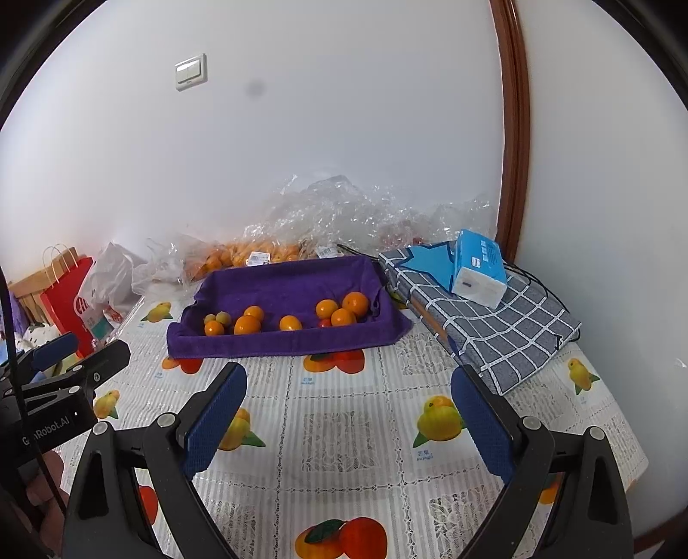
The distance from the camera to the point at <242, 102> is 46.4 cm.
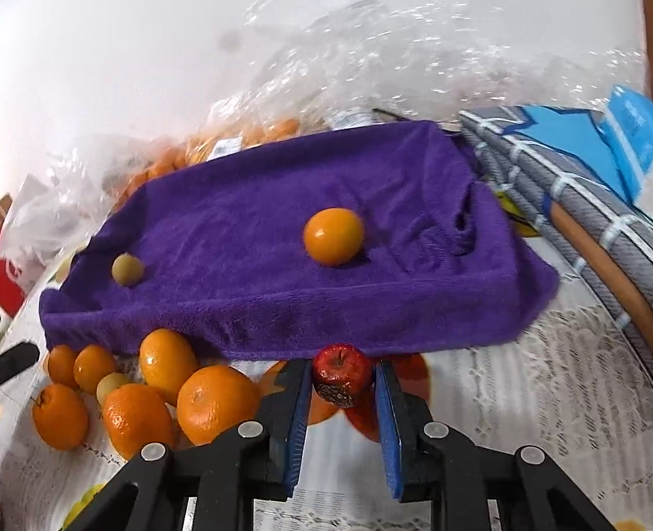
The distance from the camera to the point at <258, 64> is 37.2 cm.
